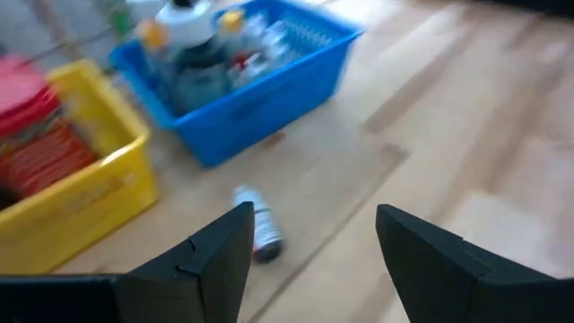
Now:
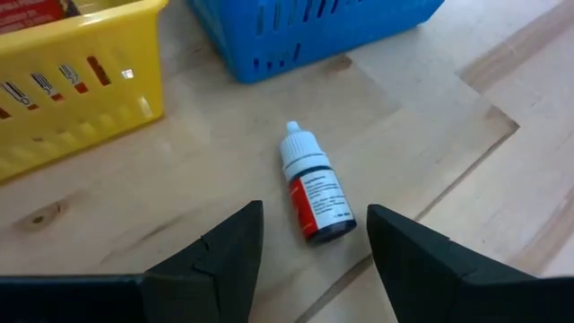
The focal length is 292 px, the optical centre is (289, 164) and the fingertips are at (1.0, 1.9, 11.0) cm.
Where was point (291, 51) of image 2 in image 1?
[240, 138]
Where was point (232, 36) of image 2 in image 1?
[197, 139]
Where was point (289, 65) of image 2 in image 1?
[239, 148]
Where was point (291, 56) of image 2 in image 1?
[240, 142]
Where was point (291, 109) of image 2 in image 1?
[242, 178]
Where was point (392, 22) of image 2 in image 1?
[307, 103]
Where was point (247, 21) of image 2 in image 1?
[208, 128]
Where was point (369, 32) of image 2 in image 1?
[291, 113]
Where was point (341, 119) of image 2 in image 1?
[277, 176]
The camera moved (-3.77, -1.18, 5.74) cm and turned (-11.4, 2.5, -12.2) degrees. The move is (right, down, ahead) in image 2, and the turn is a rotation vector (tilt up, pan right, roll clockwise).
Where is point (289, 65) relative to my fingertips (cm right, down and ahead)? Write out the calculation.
Same point in image 1: (239, 148)
Lens distortion: small
Without the rotation = (239, 148) rotated by (11.4, -2.5, 12.2) degrees = (235, 76)
Parallax in x = 235 - 289 = -54 px
Pixels from centre = 235 - 289 = -54 px
Depth = (focal length × move right - pixels from centre × move ahead) / parallax = (292 × (-3.77) - (-54) × 5.74) / (-54) = (-1100.84 - (-309.96)) / (-54) = -790.88 / (-54) = 14.6 cm
Right of the camera = (x - centre x) × depth / focal length = (289 - 289) × 14.6 / 292 = 0.0 cm
Down from the camera = (y - centre y) × depth / focal length = (65 - 164) × 14.6 / 292 = -4.9 cm
Offset = (right, down, depth) - fingertips = (0.0, -4.9, 14.6) - (1.0, 1.9, 11.0) = (-1.0, -6.8, 3.6) cm
If I closed now, would that point be between the fingertips? no
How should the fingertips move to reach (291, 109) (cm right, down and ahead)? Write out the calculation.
Same point in image 1: (242, 178)
Lens distortion: small
Without the rotation = (242, 178) rotated by (11.4, -2.5, 12.2) degrees = (232, 108)
Parallax in x = 232 - 291 = -59 px
Pixels from centre = 232 - 289 = -57 px
Depth = (focal length × move right - pixels from centre × move ahead) / parallax = (292 × (-3.77) - (-57) × 5.74) / (-59) = (-1100.84 - (-327.18)) / (-59) = -773.66 / (-59) = 13.1 cm
Right of the camera = (x - centre x) × depth / focal length = (291 - 289) × 13.1 / 292 = 0.1 cm
Down from the camera = (y - centre y) × depth / focal length = (109 - 164) × 13.1 / 292 = -2.5 cm
Offset = (right, down, depth) - fingertips = (0.1, -2.5, 13.1) - (1.0, 1.9, 11.0) = (-0.9, -4.4, 2.1) cm
If I closed now, would that point be between the fingertips? no
